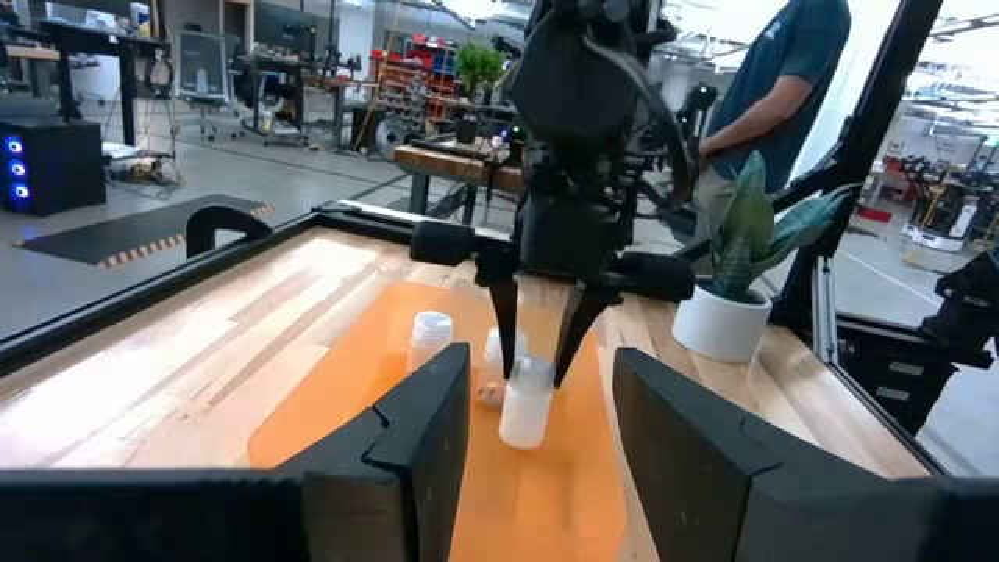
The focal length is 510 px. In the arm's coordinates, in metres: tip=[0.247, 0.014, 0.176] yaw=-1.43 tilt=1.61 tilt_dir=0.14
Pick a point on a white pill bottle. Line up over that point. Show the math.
White pill bottle: at (528, 401)
Going straight down, the gripper lands: below the image
Gap right in the image ≈ 0.029 m
Gap up in the image ≈ 0.211 m
Image right, in the arm's axes = (cos(yaw), sin(yaw)) = (cos(-1.43), sin(-1.43)) = (0.140, -0.990)
Image up, in the arm's axes = (-sin(yaw), cos(yaw)) = (0.990, 0.140)
Move = gap right * image right + gap up * image up = 0.029 * (0.140, -0.990) + 0.211 * (0.990, 0.140) = (0.213, 0.001) m
New position = tip + move = (0.247, 0.014) + (0.213, 0.001) = (0.460, 0.015) m
Length of the move = sqrt(0.213^2 + 0.001^2) = 0.213 m
Lined up to begin with (within 0.02 m)? 0.213 >= 0.02, so no
